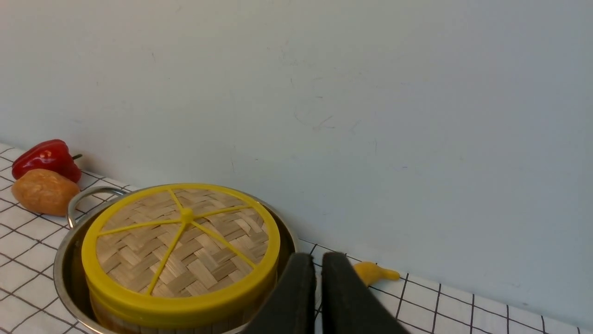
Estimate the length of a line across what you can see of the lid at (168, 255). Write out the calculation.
Physical size ≈ 21.3 cm
Opposite edges: (82, 255), (277, 255)
Size in pixels = 277 - 82 = 195 px
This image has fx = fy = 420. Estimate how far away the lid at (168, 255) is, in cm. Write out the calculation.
Depth = focal length × physical size / size in pixels = 420 × 21.3 / 195 = 45.9 cm
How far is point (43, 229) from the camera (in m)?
0.607
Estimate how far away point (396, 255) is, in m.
0.634
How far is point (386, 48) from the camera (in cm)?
50.7
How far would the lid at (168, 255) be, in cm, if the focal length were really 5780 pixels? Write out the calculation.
Depth = focal length × physical size / size in pixels = 5780 × 21.3 / 195 = 631.4 cm
